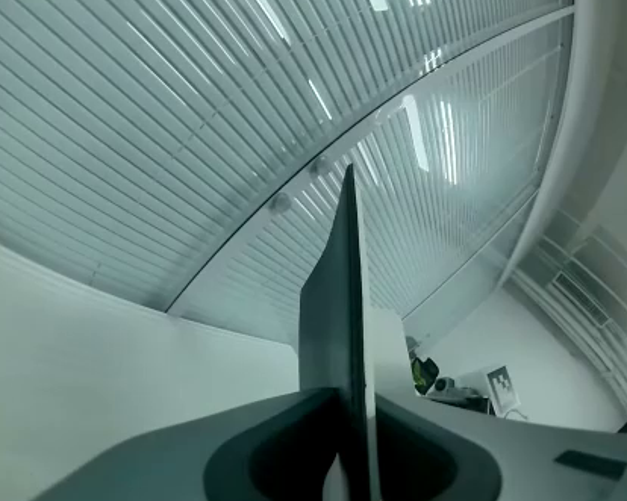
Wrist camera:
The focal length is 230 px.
(1) Distance of the spot at <461, 368> from the lens (centimeters)? Roughly is fine. Digits only.
Solution: 280
(2) What distance separates the spot at <188, 117> from the camera (centimeters)? Roughly is fine. Digits only.
Solution: 31
(3) Looking at this photo, what's the depth of the spot at <547, 303> (centimeters)? Roughly is fine. Digits only.
Solution: 234
(4) Which has more distance from the camera: the spot at <491, 274> or the spot at <435, 105>?
Solution: spot at <491, 274>
(5) What is the distance between the camera and the spot at <529, 164> (centimeters)? Roughly is fine. Digits only.
Solution: 98
(6) How far back from the lens is the spot at <411, 221> (centimeters)? Roughly is fine. Digits only.
Solution: 75
(7) how far is it the spot at <411, 221> to the spot at <491, 274>
Answer in centimeters. Roughly is fine. Digits only.
Solution: 221
